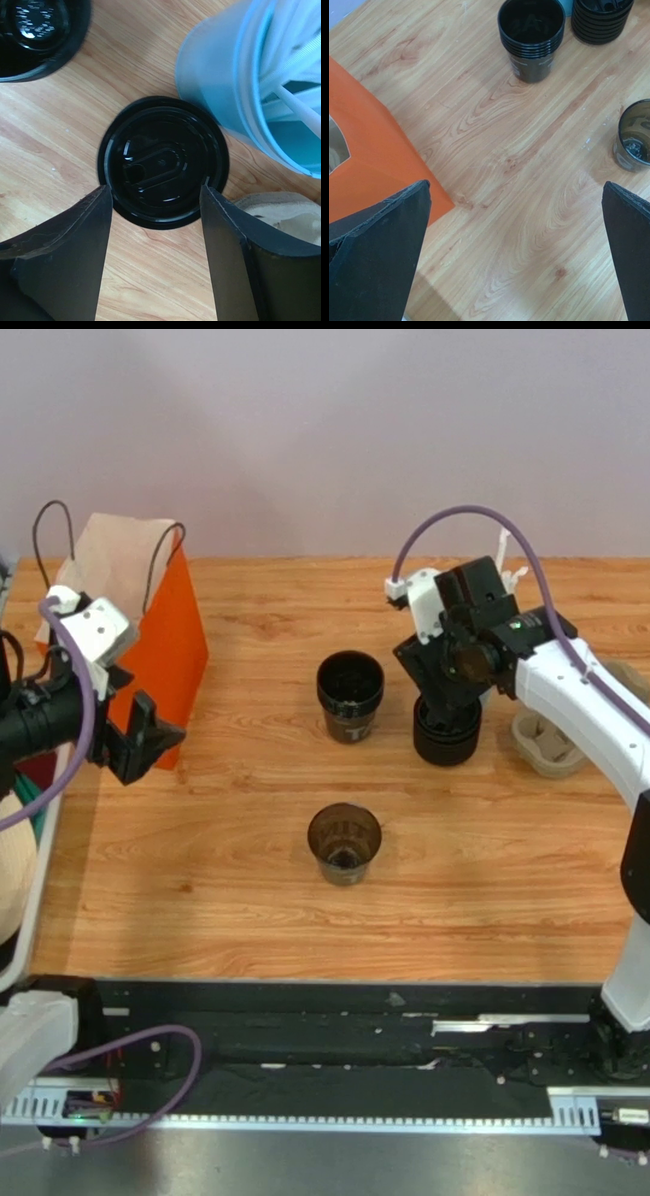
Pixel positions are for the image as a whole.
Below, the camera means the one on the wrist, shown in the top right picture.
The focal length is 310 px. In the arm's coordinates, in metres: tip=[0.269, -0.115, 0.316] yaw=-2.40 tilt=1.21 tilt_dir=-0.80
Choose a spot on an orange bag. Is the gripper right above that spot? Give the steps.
Orange bag: at (373, 186)
Spot straight below the gripper: (534, 237)
Error right in the picture ≈ -0.120 m
Error up in the picture ≈ 0.023 m
Picture right, in the arm's axes = (cos(yaw), sin(yaw)) = (cos(-2.40), sin(-2.40)) = (-0.737, -0.675)
Picture up, in the arm's axes = (-sin(yaw), cos(yaw)) = (0.675, -0.737)
Move = error right × picture right + error up × picture up = -0.120 × (-0.737, -0.675) + 0.023 × (0.675, -0.737) = (0.104, 0.064) m
Target = tip + move = (0.269, -0.115) + (0.104, 0.064) = (0.373, -0.051) m
Length of the move = √(0.104² + 0.064²) = 0.122 m
Lined up (within 0.02 m)? 0.122 ≥ 0.02, so no
